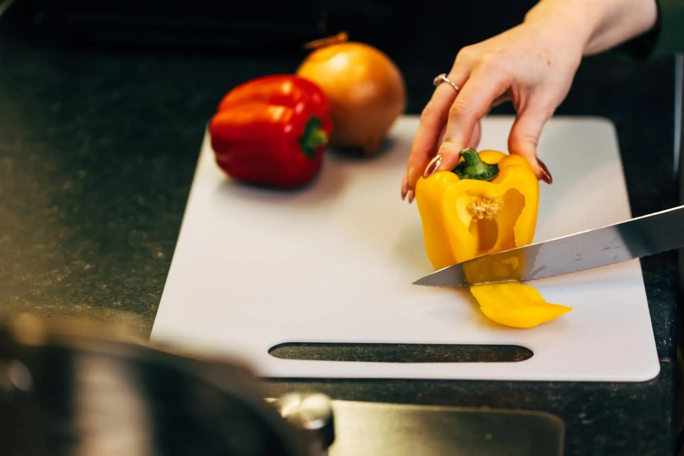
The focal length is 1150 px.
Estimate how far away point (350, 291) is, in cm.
76.4
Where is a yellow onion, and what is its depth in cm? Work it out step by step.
Location: (356, 89)
Endpoints: (328, 39), (382, 144)
Apparent size = sqrt((382 - 328)^2 + (144 - 39)^2) = 118 px
Actual size ≈ 8.9 cm
Depth = focal length * actual size / apparent size = 1150 * 8.9 / 118 = 86.7 cm
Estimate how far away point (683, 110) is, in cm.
94.5
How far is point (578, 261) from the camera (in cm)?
75.5
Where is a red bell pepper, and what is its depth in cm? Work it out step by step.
Location: (272, 130)
Endpoints: (215, 154), (328, 109)
Apparent size = sqrt((328 - 215)^2 + (154 - 109)^2) = 122 px
Actual size ≈ 9.0 cm
Depth = focal length * actual size / apparent size = 1150 * 9.0 / 122 = 84.8 cm
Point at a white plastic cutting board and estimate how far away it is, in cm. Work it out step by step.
Location: (378, 263)
Endpoints: (172, 266), (641, 273)
Apparent size = sqrt((641 - 172)^2 + (273 - 266)^2) = 469 px
Actual size ≈ 31.4 cm
Depth = focal length * actual size / apparent size = 1150 * 31.4 / 469 = 77.0 cm
